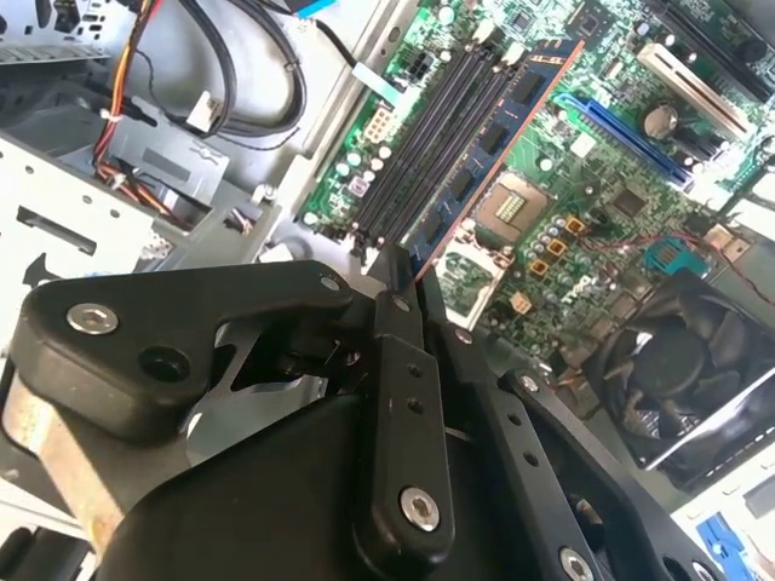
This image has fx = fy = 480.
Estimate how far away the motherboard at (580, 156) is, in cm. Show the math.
Physical span ≈ 24.7 cm
Edges: (399, 48), (741, 252)
Apparent span = sqrt((741 - 399)^2 + (252 - 48)^2) = 398 px
Distance from the camera = focal length * physical span / apparent span = 480 * 24.7 / 398 = 29.8 cm
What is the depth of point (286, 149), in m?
0.318
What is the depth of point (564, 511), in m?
0.073
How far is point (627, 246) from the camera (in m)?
0.339
